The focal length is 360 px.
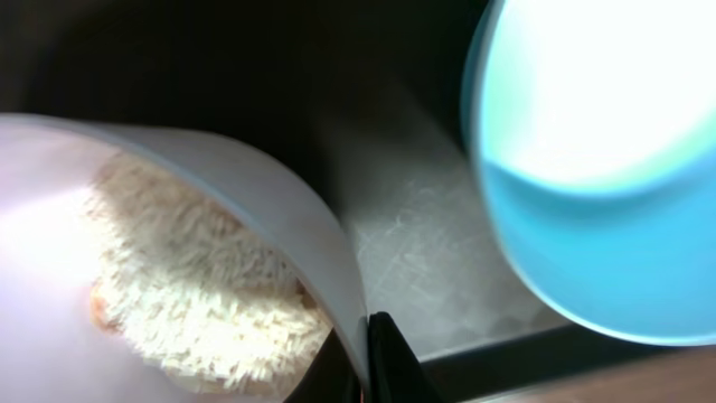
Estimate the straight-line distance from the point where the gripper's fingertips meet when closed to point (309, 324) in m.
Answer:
0.032

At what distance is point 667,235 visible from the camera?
0.109 meters

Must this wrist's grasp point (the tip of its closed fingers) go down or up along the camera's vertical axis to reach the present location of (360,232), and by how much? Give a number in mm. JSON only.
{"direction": "up", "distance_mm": 23}

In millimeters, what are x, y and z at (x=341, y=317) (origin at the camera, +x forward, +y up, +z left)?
(75, -24, 4)

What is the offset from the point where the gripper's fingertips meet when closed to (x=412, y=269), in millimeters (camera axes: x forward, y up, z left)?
(40, 9, -20)

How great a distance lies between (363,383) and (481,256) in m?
0.086

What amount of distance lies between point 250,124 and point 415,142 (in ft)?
0.177

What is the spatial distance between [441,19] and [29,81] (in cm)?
12.6

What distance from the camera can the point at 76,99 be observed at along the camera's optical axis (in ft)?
0.365

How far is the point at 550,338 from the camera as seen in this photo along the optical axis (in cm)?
14.5

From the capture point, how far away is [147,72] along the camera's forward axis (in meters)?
0.110

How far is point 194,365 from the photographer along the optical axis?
0.421 feet

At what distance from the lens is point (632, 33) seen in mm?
106

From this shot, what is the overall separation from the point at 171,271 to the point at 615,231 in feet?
0.474

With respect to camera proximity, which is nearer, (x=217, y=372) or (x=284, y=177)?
(x=284, y=177)

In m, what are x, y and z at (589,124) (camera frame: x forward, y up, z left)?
(0.115, 0.025, -0.073)

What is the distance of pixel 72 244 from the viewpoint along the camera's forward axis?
4.52 inches

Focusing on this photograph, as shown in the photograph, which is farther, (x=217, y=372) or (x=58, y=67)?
(x=217, y=372)

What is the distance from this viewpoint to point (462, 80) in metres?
0.114

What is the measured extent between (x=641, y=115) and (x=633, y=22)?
1.12 inches

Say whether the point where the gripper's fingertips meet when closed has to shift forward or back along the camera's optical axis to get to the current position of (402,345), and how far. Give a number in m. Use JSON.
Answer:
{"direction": "back", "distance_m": 0.022}

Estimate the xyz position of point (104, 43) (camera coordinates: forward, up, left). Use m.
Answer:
(0.106, 0.047, 0.076)

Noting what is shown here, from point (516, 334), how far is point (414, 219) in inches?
2.64

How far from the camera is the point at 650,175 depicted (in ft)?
0.397
